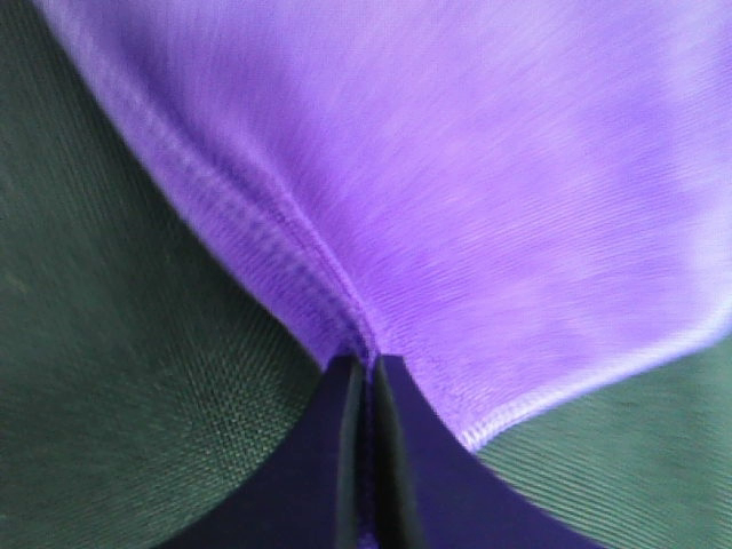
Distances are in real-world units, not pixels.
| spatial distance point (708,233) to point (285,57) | 14.1 centimeters. |
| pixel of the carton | Not in the image. |
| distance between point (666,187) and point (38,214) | 16.8 centimeters. |
